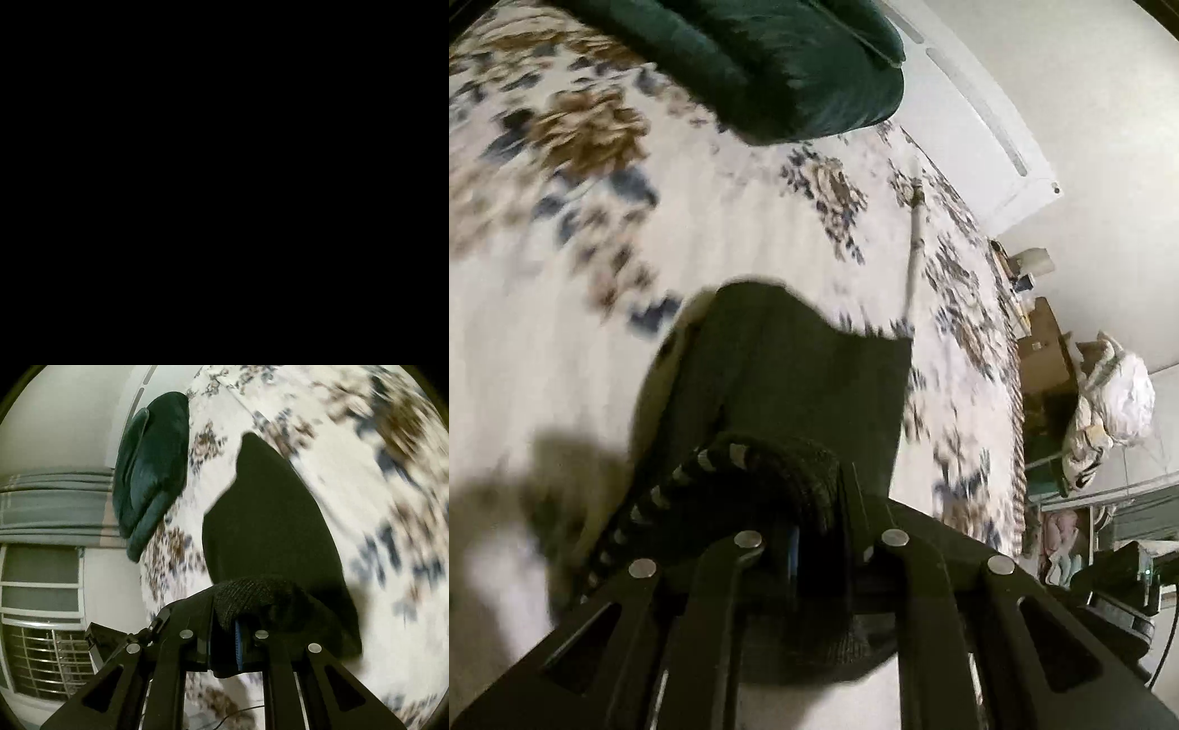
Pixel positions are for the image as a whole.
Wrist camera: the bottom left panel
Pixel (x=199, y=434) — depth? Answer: 0.553 m
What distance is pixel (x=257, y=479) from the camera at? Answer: 0.319 m
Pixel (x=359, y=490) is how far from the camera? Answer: 0.171 m
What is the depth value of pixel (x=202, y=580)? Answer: 0.484 m
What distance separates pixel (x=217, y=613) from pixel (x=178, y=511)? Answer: 0.617 m
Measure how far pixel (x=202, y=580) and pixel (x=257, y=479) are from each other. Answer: 0.304 m
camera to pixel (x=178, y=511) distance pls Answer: 0.649 m
